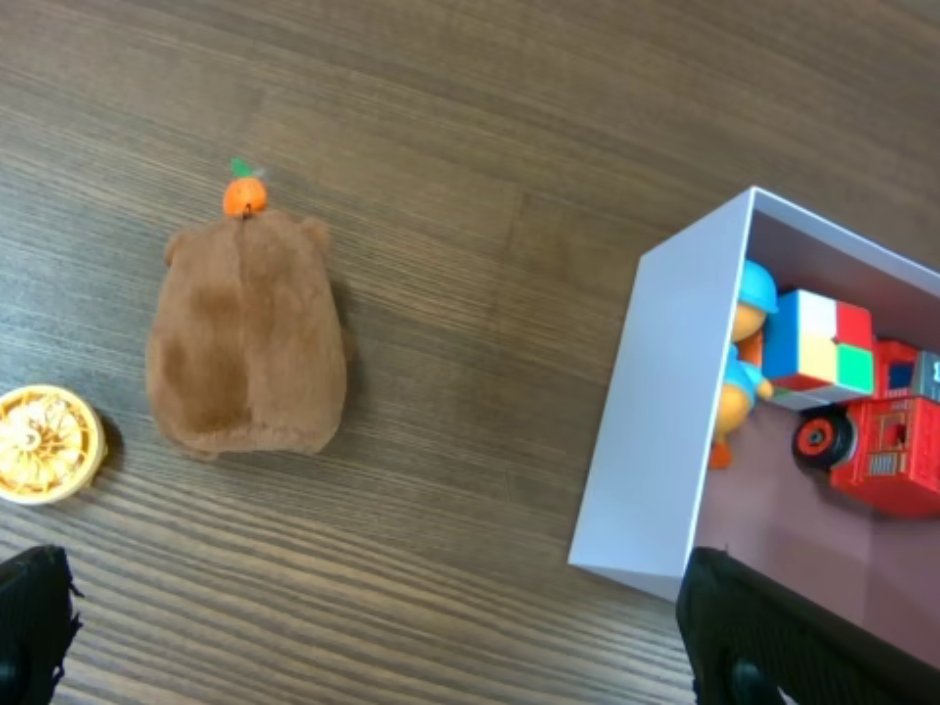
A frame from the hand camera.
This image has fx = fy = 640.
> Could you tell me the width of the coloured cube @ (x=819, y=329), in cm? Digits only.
5.7
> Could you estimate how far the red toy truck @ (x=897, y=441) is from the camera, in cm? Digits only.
32.2
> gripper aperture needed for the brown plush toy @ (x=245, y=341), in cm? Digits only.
7.6
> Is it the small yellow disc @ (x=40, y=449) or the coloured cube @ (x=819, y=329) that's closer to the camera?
small yellow disc
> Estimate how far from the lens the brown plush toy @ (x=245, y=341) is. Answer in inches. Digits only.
9.7
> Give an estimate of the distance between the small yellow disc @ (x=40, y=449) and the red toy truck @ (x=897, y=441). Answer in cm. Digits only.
41.4
